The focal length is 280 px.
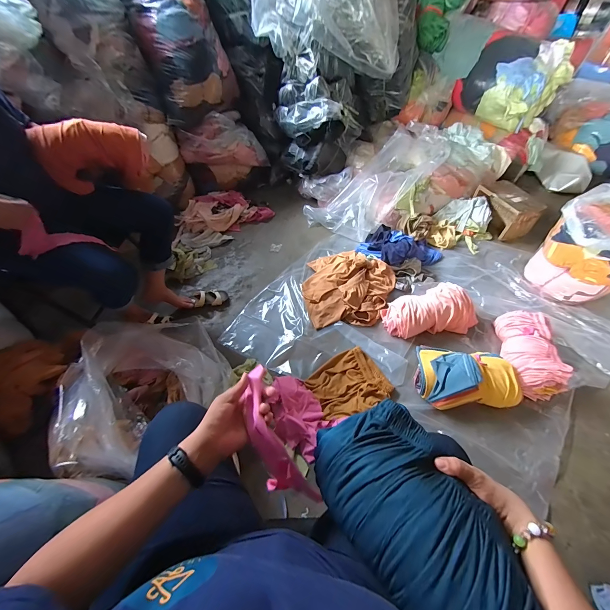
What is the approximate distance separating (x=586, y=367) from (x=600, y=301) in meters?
0.50

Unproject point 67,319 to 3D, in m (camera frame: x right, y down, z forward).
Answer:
(-1.066, 0.064, 1.267)

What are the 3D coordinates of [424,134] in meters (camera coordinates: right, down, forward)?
(0.715, -1.020, 1.692)

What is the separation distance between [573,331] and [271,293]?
127.3 centimetres

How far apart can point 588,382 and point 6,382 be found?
199.2 centimetres

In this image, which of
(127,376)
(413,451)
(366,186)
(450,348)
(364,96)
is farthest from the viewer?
(364,96)

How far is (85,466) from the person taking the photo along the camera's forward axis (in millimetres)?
743

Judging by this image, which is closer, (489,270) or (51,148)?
(51,148)

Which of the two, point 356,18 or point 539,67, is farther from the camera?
point 539,67

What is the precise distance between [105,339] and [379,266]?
3.794 ft

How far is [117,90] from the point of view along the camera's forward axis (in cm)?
140.8

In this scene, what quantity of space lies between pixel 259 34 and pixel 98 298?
1662mm

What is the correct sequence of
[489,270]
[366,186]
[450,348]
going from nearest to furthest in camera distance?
[450,348]
[489,270]
[366,186]

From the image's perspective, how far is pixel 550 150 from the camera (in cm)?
192.1

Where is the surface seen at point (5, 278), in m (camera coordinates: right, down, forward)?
(-1.000, -0.089, 0.943)

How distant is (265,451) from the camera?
435 mm

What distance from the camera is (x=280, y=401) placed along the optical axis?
3.171ft

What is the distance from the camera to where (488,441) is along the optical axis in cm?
95.5

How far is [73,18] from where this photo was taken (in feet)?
4.37

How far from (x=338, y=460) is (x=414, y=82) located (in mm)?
2256

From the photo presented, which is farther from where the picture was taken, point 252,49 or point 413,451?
point 252,49

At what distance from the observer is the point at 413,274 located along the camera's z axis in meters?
1.37

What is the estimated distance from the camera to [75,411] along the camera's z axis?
2.693ft
